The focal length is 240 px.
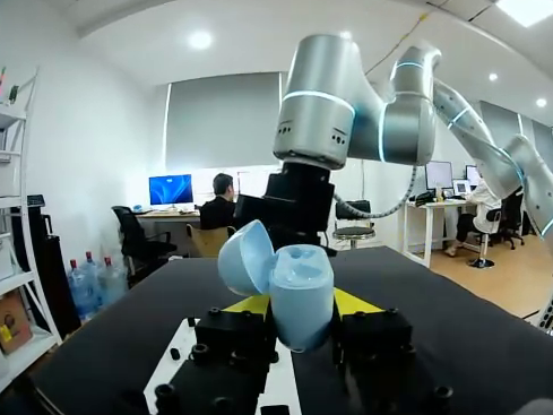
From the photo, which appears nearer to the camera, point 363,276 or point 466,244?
point 363,276

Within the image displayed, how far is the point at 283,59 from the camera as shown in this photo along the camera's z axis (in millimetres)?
2474

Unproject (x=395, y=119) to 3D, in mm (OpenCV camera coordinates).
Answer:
(160, -121, 281)

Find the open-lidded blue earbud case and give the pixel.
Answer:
[302, 284]

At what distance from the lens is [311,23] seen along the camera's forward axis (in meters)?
1.73

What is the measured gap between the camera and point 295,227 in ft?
0.87

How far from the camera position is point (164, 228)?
2.71 meters

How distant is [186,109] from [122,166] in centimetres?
115.6

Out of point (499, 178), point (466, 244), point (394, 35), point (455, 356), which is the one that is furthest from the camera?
point (466, 244)

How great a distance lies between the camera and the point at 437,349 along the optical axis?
7.80 inches

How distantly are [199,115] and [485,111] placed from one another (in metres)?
4.70

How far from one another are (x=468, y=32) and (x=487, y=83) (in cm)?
148.3

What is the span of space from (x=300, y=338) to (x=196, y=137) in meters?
3.16

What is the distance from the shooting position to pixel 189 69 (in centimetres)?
253.5

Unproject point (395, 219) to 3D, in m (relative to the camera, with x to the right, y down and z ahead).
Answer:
(1.445, 0.161, 2.660)

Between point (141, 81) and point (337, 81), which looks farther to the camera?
point (141, 81)

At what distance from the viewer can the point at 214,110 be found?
287.9cm

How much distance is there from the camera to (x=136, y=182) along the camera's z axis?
105.31 inches
